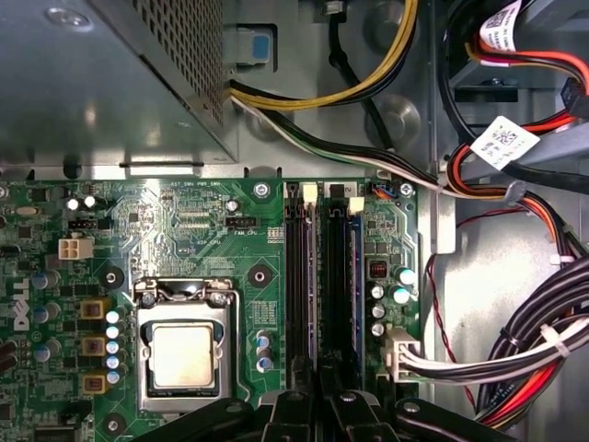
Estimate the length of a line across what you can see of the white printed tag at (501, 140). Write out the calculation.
True size ≈ 1.4 cm
Edge pixels: (487, 127), (519, 157)
Apparent size = √((519 − 487)² + (157 − 127)²) = 44 px
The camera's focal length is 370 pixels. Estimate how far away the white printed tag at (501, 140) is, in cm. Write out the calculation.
Distance from the camera = focal length × true size / apparent size = 370 × 1.4 / 44 = 11.8 cm
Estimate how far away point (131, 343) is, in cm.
18.2
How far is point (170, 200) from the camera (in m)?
0.184
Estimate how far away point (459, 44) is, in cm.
16.2
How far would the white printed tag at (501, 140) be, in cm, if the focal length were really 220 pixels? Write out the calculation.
Distance from the camera = focal length × true size / apparent size = 220 × 1.4 / 44 = 7.0 cm
